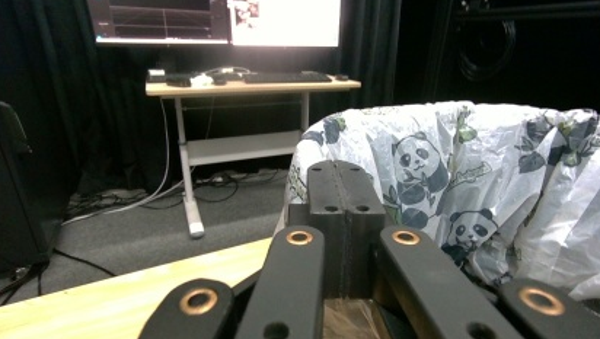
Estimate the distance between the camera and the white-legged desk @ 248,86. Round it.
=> 1.4 m.
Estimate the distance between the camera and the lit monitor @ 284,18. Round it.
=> 1.7 m.
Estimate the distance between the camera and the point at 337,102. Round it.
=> 2.2 m.
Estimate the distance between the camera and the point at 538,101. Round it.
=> 1.1 m.
